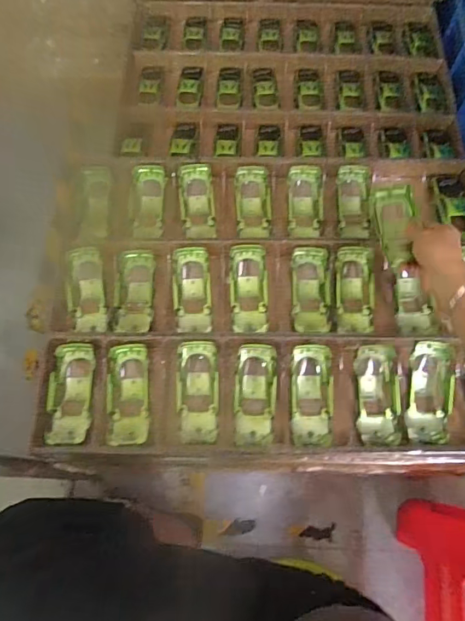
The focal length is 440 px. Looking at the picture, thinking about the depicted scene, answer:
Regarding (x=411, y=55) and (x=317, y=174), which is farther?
(x=411, y=55)

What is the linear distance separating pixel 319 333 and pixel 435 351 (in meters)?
0.158

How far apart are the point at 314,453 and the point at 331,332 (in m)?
0.167

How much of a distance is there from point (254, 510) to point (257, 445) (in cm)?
32.2

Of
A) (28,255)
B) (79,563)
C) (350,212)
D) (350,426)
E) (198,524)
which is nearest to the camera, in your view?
(79,563)

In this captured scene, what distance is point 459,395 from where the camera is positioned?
59.6 centimetres

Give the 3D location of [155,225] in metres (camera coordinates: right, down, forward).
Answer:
(-0.120, -0.132, 0.679)

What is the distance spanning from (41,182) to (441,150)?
964mm

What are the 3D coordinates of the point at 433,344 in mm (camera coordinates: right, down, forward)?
(274, 47, 594)

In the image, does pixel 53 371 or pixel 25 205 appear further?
pixel 25 205

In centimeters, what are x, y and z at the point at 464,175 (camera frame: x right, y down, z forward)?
(37.5, -21.8, 70.4)

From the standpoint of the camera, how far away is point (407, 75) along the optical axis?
2.877 feet

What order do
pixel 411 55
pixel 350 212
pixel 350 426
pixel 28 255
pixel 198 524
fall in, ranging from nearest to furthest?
pixel 350 426 < pixel 350 212 < pixel 198 524 < pixel 411 55 < pixel 28 255

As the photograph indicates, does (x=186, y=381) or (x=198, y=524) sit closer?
(x=186, y=381)

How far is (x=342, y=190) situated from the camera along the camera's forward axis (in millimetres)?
697

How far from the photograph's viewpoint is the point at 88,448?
54.4 cm

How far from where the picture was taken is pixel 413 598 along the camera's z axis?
0.746m

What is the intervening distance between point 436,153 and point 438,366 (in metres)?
0.431

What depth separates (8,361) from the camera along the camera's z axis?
0.919m

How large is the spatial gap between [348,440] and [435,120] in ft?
2.105

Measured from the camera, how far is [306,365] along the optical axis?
1.944ft

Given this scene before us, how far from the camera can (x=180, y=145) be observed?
2.606 feet

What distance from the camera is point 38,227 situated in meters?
1.094
